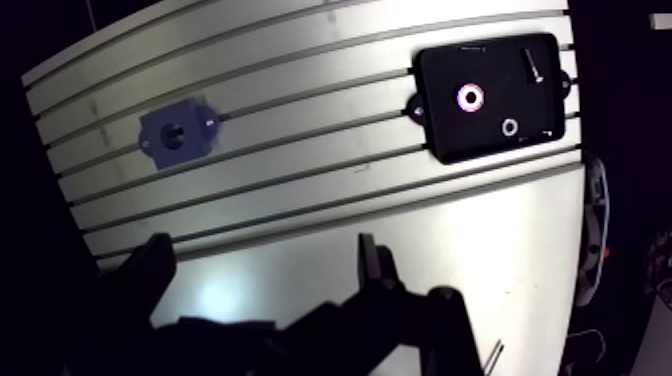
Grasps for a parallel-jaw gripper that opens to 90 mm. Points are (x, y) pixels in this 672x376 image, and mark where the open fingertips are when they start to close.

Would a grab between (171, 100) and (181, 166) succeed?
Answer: Yes

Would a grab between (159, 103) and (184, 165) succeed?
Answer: Yes

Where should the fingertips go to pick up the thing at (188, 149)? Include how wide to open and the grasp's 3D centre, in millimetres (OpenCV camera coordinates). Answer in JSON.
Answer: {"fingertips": [[166, 100], [187, 164]], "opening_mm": 90, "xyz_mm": [-201, -85, 463]}

